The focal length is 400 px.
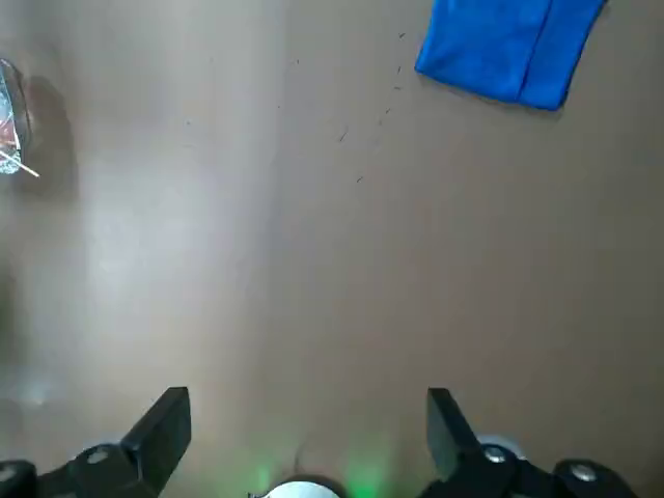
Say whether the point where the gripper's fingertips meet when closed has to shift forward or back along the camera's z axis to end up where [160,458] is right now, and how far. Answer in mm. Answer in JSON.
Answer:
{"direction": "back", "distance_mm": 40}

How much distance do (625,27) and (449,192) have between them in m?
0.252

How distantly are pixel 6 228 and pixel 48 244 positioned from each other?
0.193 ft

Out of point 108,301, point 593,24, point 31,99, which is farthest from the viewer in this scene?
point 108,301

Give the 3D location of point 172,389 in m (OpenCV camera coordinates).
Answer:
(-0.056, 0.049, 0.140)

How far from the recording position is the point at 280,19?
453 mm

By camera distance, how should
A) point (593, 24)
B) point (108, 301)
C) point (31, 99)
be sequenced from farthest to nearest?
point (108, 301) → point (31, 99) → point (593, 24)

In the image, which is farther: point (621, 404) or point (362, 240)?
point (621, 404)

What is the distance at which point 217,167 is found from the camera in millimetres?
510

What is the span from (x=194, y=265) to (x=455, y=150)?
1.230 ft

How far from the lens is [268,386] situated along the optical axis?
0.610 m

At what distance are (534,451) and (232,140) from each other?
64.1 centimetres

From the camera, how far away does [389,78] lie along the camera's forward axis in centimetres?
46.6

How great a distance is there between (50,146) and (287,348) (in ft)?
1.358

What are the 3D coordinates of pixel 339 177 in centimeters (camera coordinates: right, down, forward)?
(0.8, -9.2, 50.5)

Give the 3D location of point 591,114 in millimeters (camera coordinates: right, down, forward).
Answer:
(302, -159, 466)

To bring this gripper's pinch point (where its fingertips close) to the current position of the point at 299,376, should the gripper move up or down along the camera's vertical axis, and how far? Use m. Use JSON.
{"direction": "down", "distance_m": 0.133}

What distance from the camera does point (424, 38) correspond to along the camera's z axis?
450 millimetres

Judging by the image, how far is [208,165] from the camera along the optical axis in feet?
1.673

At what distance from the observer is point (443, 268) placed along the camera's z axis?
1.756ft

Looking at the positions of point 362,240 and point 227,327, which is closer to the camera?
point 362,240

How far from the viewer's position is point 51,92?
0.493 meters

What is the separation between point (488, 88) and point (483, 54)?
0.037m

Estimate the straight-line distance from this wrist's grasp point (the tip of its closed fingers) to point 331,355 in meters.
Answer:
0.442

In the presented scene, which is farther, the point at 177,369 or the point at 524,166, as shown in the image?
the point at 177,369

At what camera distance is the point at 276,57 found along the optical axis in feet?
1.527

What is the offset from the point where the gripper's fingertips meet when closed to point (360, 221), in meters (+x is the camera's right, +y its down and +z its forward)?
(0.044, -0.093, 0.366)
